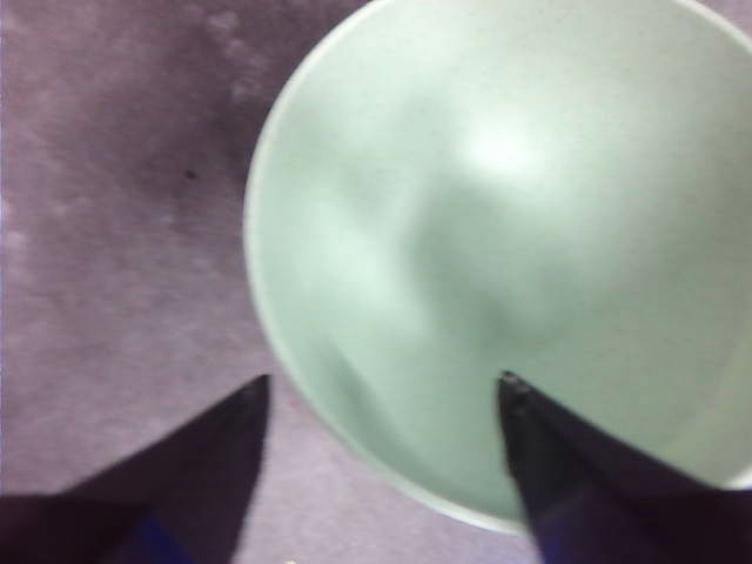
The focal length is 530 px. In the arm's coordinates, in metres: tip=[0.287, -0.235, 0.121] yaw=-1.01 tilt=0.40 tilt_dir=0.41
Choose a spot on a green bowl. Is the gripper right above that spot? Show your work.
Green bowl: at (505, 235)
Going straight down, the gripper lands at: (376, 368)
Error right in the picture ≈ 0.055 m
Error up in the picture ≈ 0.050 m
Picture right, in the arm's axes = (cos(yaw), sin(yaw)) = (cos(-1.01), sin(-1.01)) = (0.532, -0.847)
Picture up, in the arm's axes = (-sin(yaw), cos(yaw)) = (0.847, 0.532)
Move = error right × picture right + error up × picture up = 0.055 × (0.532, -0.847) + 0.050 × (0.847, 0.532) = (0.072, -0.020) m
Target = tip + move = (0.287, -0.235) + (0.072, -0.020) = (0.359, -0.255) m
Distance to move = √(0.072² + (-0.020)²) = 0.075 m
Lined up (within 0.02 m)? 0.075 ≥ 0.02, so no
